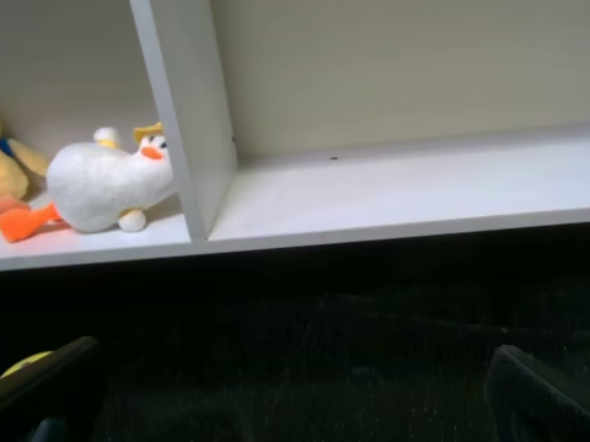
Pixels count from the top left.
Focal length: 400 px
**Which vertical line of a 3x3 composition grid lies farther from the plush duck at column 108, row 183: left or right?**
Right.

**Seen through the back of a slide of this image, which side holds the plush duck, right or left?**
Right.

